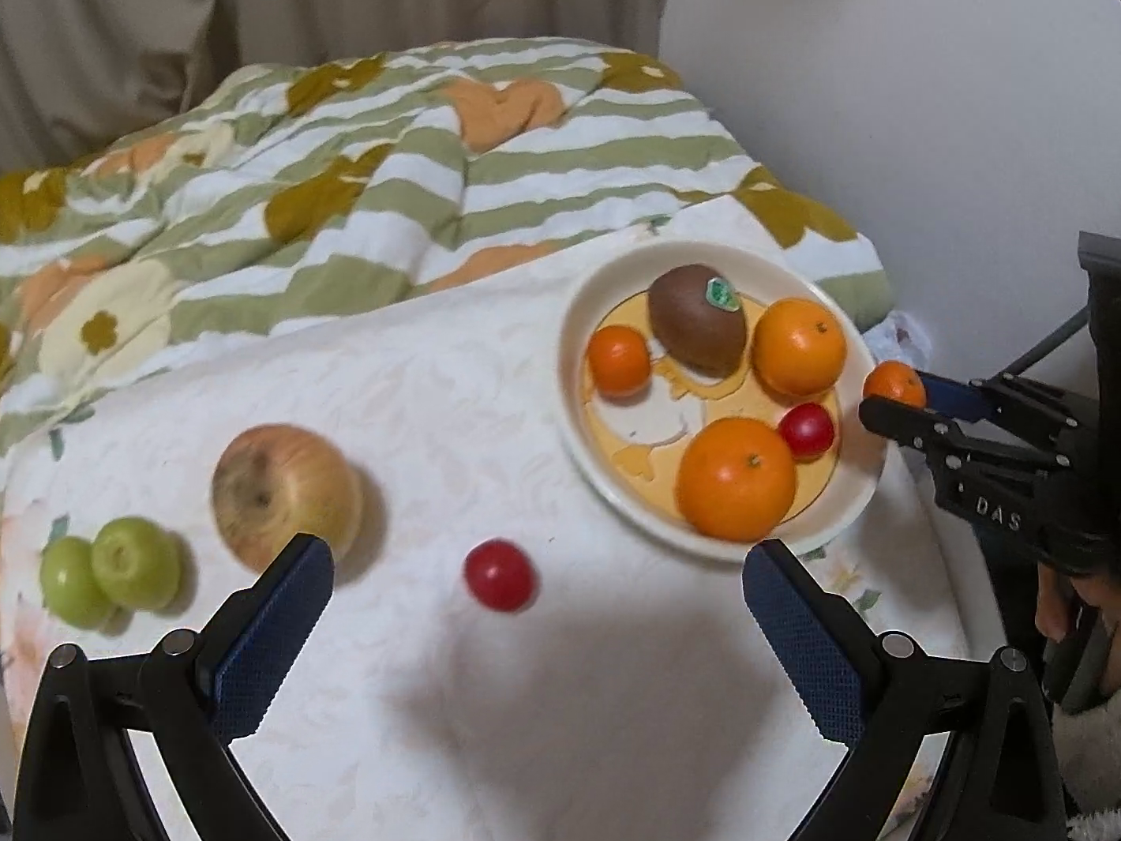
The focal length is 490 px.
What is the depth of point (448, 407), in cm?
26.2
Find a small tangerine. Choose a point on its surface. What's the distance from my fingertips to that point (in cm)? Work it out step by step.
Where the fingertips would meet: pixel (539, 527), depth ≈ 13.1 cm
Small tangerine: pixel (618, 360), depth ≈ 23.7 cm
Ahead = object depth − fingertip depth = 23.7 − 13.1 = 10.6 cm
Right of the fingertips ≈ 3.8 cm
Down from the fingertips ≈ -5.4 cm
Total distance = √(ahead² + right² + down²) = √(10.6² + 3.8² + (-5.4)²) = 12.5 cm
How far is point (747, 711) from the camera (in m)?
0.186
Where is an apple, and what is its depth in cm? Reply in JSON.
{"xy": [283, 493], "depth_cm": 17.5}
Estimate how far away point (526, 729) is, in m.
0.184
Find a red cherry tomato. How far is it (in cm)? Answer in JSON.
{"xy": [806, 429], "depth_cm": 23.1}
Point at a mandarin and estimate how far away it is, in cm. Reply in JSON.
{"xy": [894, 384], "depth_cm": 19.2}
